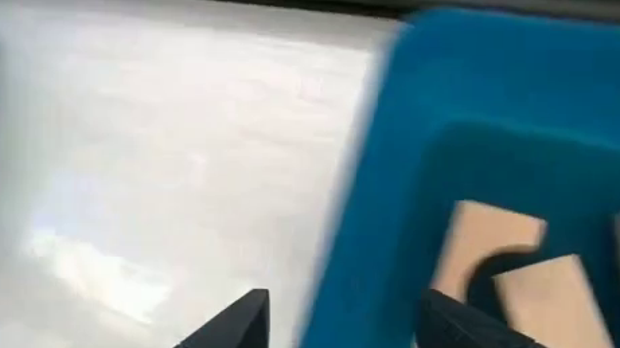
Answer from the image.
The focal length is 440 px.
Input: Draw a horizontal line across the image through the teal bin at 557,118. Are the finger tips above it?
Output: No.
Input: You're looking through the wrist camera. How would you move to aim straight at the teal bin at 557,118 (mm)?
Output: Right 88mm; up 39mm.
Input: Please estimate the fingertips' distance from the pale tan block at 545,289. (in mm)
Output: 89mm.
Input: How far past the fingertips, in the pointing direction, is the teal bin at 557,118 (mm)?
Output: 82mm.
